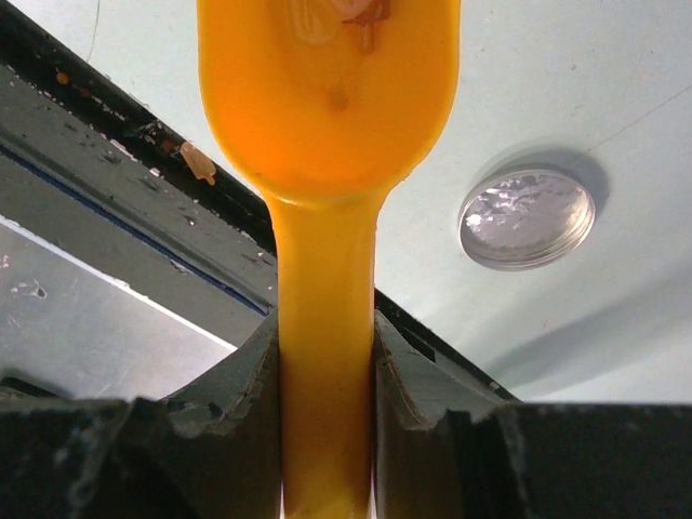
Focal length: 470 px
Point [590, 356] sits 17.3 in from the camera.
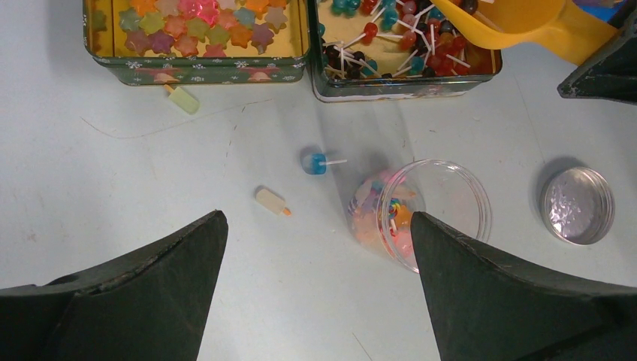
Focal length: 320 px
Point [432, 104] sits 13.4 in from the camera.
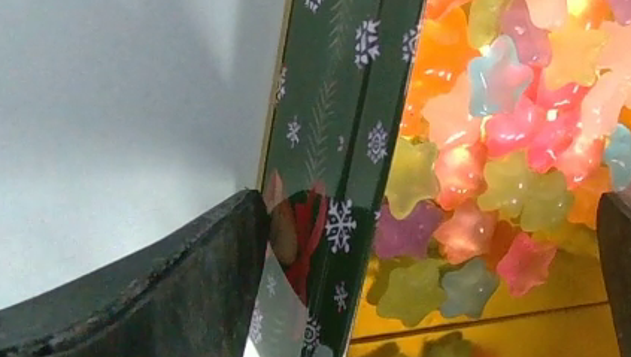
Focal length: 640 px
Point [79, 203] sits 5.9 in from the camera.
